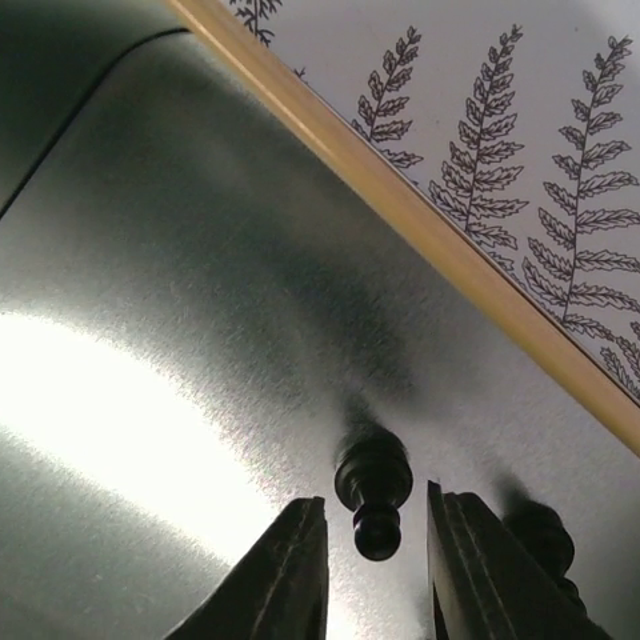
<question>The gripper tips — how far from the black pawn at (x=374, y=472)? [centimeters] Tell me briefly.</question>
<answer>Around 1.7 cm, I'd say.</answer>
